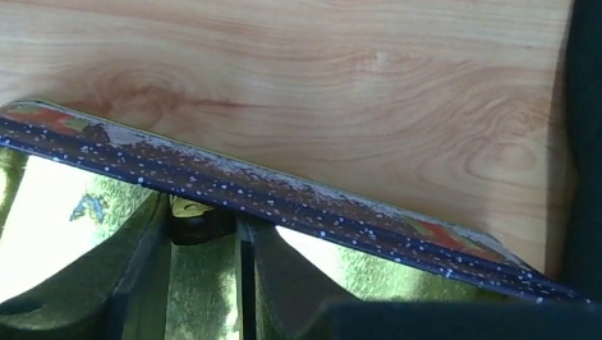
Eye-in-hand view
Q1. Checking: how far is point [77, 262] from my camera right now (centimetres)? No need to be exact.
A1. approx. 9cm

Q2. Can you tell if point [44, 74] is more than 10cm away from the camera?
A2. yes

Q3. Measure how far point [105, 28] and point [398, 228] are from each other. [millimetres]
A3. approx. 103mm

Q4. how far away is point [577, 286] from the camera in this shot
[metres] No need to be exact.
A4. approx. 0.19m

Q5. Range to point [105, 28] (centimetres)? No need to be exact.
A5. approx. 16cm

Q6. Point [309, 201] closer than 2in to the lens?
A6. no

